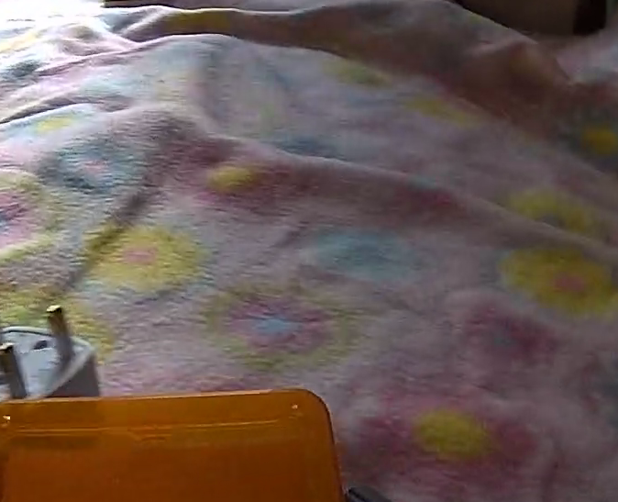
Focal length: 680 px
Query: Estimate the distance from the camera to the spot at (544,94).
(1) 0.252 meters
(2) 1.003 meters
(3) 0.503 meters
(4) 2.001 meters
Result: (3)
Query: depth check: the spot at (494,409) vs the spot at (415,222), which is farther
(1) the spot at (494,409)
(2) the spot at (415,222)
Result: (2)
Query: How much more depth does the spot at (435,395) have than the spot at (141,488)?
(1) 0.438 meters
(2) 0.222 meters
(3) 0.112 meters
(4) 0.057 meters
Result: (3)
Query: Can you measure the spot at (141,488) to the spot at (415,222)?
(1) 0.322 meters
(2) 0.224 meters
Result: (2)
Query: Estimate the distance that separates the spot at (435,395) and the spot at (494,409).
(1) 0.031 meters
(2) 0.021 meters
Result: (2)
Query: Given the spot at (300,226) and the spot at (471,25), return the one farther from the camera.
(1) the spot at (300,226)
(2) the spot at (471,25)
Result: (2)
